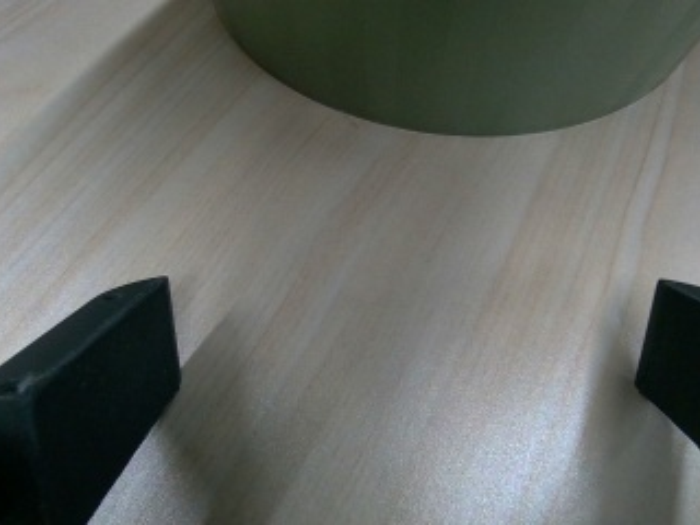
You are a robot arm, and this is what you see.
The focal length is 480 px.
Prompt: dist the spot at (x=512, y=458) to the spot at (x=329, y=219)? Use millimetres. Tell me briefly.
Response: Estimated: 65 mm.

Prompt: dist the spot at (x=399, y=27) to the spot at (x=103, y=202)? Use millimetres. Tell me briefly.
Response: Estimated: 82 mm.

Prompt: dist the spot at (x=289, y=285) to the spot at (x=410, y=189)? Use millimetres. Tell me briefly.
Response: Estimated: 39 mm.

Prompt: Which of the two, the spot at (x=329, y=219) or the spot at (x=512, y=458), is further from the camera? Answer in a sentence.
Response: That would be the spot at (x=329, y=219).

Prompt: Which object lies further away from the lens, the spot at (x=399, y=27) or the spot at (x=607, y=154)? Answer in a sentence.
Response: I'd go with the spot at (x=607, y=154).

Prompt: Work out how far the spot at (x=410, y=189) is from the camera's viewpoint. Use millimetres. Answer in a sentence.
Response: That's 119 mm.

Prompt: Guess how far the spot at (x=289, y=285) is from the lens. Use millimetres. Tell me briefly.
Response: Approximately 108 mm.

Prompt: the spot at (x=103, y=202) further than 70 mm from cam
Reply YES or NO.
Response: YES.

